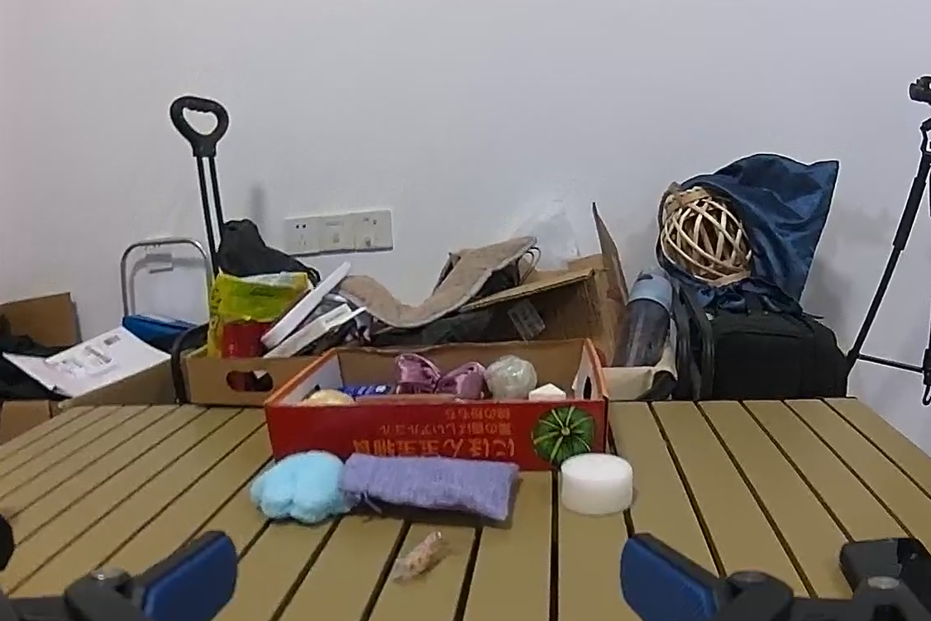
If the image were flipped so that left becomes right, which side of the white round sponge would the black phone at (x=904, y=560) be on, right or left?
left
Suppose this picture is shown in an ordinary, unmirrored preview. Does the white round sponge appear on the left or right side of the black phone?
left
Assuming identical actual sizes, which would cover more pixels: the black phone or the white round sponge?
the black phone
